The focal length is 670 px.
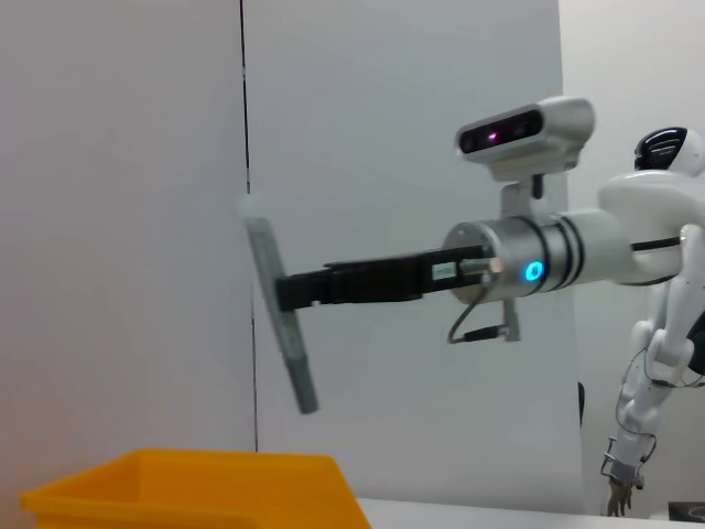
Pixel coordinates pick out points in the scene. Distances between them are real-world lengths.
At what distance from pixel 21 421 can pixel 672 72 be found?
2322mm

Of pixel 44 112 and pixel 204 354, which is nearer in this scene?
pixel 44 112

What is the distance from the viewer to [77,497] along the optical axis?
51.3cm

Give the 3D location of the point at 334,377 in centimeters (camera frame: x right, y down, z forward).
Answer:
(-1.4, 14.0, 85.2)

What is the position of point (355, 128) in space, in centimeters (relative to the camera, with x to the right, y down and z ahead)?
(1.3, -17.6, 85.0)

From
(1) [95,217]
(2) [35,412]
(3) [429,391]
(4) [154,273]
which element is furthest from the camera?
(3) [429,391]

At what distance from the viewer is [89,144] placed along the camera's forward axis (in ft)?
2.036

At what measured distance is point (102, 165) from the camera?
2.085ft

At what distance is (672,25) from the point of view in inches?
88.99

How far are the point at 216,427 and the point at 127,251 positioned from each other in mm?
255

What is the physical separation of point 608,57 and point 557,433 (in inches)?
75.15

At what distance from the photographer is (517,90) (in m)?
0.791

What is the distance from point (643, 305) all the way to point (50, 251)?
7.113 ft

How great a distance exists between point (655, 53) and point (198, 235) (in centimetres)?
204.0

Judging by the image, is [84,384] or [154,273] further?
[154,273]

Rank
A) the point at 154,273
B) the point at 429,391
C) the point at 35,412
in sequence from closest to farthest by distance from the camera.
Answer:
the point at 35,412, the point at 154,273, the point at 429,391

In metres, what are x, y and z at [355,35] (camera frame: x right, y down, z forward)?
(0.013, -0.292, 0.849)

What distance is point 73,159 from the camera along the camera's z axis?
1.970 ft

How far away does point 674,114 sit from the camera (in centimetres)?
226.4

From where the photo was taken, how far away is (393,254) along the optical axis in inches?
32.77

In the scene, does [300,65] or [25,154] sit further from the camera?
[300,65]

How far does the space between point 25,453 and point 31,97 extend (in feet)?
0.953

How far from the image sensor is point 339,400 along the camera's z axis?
0.849 metres
